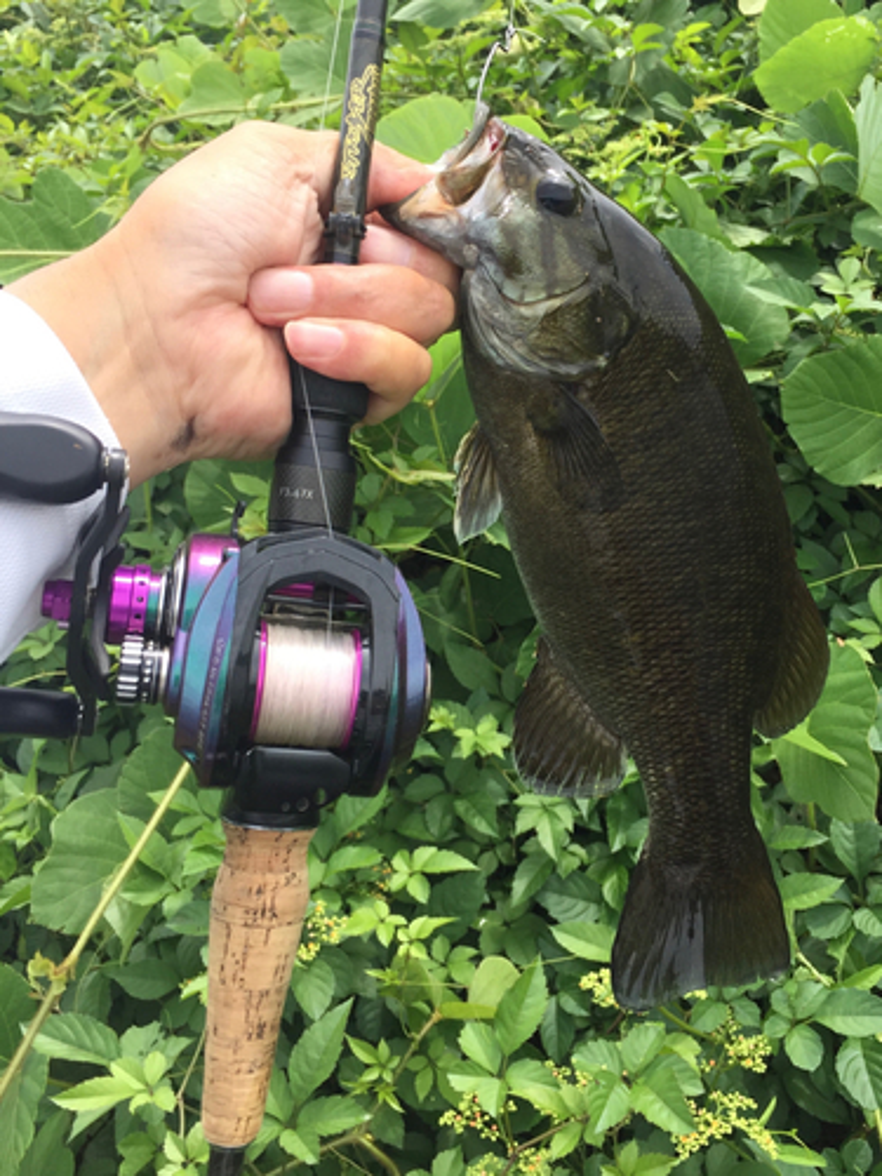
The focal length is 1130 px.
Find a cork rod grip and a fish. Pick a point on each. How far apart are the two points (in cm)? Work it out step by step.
Cork rod grip: at (250, 974), depth ≈ 43.8 cm
Fish: at (629, 544), depth ≈ 44.2 cm
Gap in the image plane ≈ 22.2 cm
Depth gap = 44.2 - 43.8 = 0.4 cm
Straight-line distance = sqrt(gap in the image plane^2 + depth gap^2) = sqrt(22.2^2 + 0.4^2) = 22.2 cm
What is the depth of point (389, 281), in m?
0.467
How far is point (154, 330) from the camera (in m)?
0.498
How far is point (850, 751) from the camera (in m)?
0.541
